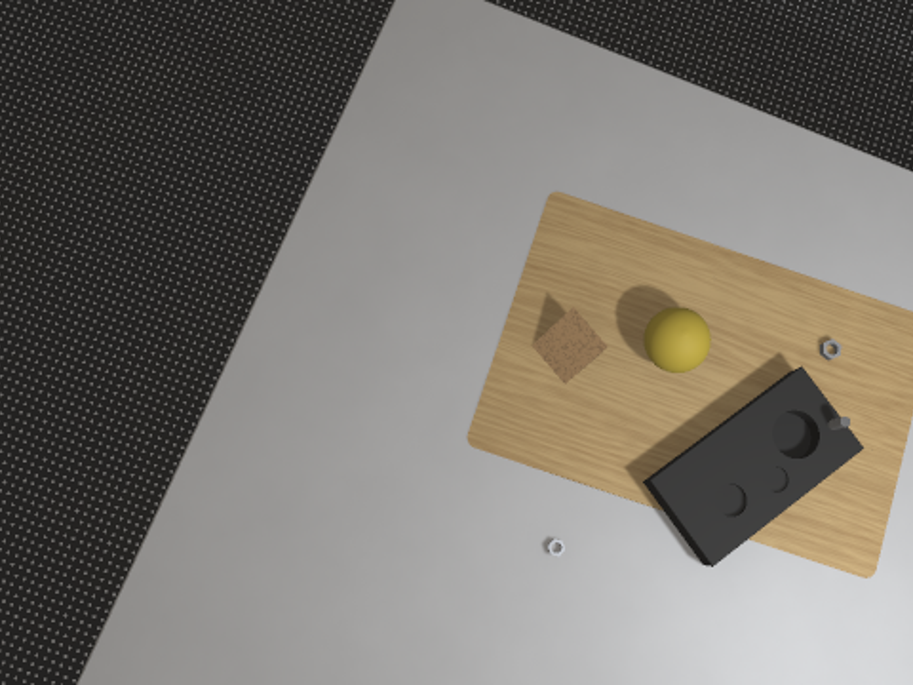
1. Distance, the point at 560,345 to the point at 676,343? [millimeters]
101
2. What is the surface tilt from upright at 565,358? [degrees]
56
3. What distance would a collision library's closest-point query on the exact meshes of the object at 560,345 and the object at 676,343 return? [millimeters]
32
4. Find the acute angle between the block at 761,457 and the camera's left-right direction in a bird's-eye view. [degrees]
35
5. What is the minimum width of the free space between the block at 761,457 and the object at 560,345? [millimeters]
107
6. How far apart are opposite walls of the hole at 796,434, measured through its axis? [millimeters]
41
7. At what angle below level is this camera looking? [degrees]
79
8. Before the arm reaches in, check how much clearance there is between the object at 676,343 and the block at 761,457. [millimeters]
52
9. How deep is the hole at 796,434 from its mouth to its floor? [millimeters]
20
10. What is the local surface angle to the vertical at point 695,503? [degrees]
90
